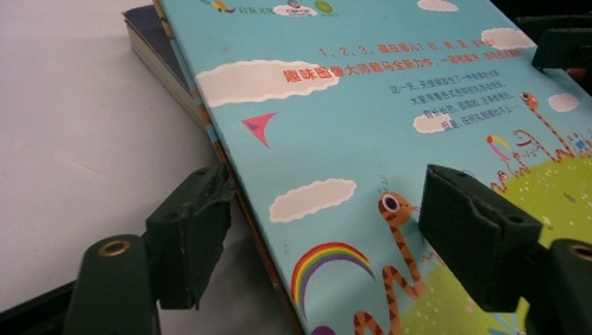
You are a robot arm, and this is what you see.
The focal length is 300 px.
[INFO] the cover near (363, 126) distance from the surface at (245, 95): 4.2 centimetres
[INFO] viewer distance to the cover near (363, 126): 10.7 centimetres
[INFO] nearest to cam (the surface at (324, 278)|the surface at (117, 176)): the surface at (324, 278)
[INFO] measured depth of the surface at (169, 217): 6.5 centimetres
